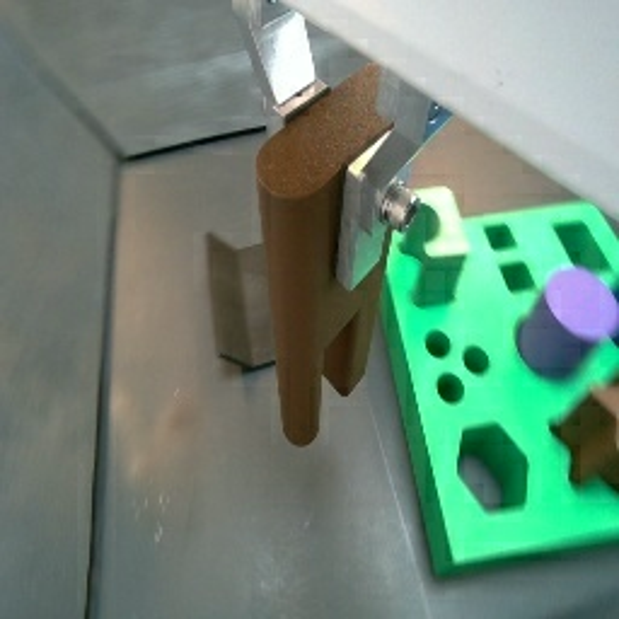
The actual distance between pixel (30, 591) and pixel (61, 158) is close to three hundred fifty-eight millimetres.
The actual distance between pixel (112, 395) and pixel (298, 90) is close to three hundred twenty-four millimetres.
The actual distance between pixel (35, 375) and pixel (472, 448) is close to three hundred seventy-nine millimetres.
